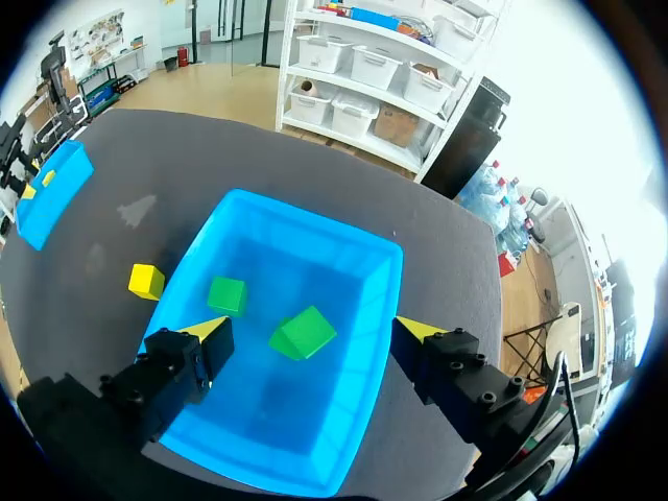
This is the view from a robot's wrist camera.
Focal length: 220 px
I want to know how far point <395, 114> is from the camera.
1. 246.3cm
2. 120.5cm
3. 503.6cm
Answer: 2
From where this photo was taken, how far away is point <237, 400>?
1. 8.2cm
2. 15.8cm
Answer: 2
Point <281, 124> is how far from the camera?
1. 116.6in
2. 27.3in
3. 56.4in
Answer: 3
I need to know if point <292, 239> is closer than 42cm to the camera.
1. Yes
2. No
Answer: 1
